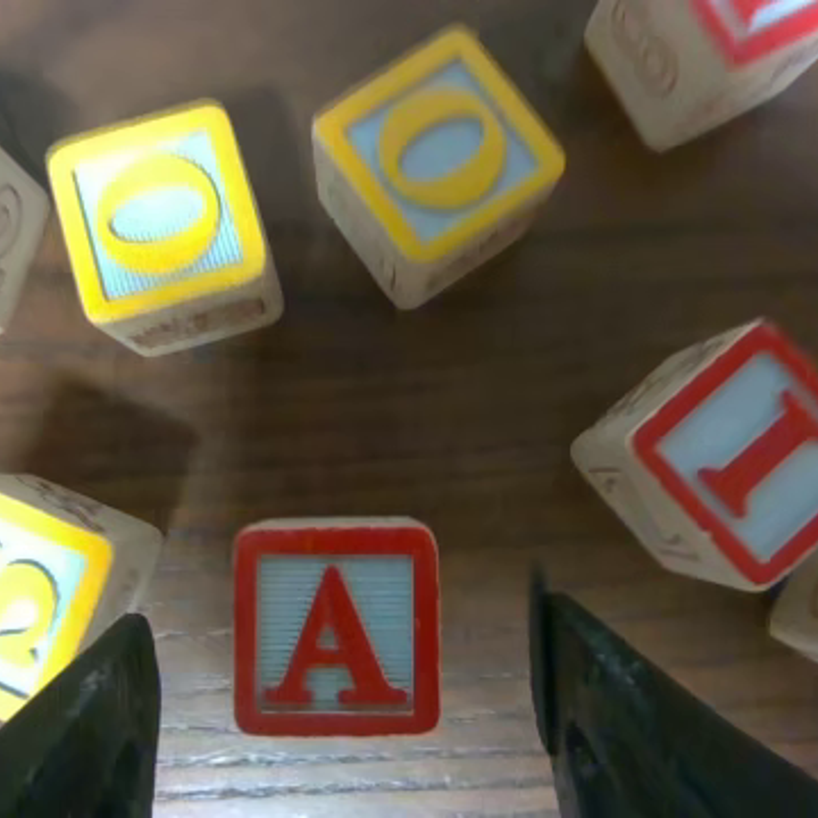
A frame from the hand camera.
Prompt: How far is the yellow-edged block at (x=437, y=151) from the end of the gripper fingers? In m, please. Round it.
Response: 0.08 meters

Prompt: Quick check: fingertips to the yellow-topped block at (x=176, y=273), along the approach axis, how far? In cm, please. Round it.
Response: 4 centimeters

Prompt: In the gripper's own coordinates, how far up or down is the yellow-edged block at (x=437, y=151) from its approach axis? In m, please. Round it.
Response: up 0.06 meters

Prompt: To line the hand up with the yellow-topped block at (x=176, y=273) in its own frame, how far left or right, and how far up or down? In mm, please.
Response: left 23 millimeters / up 43 millimeters

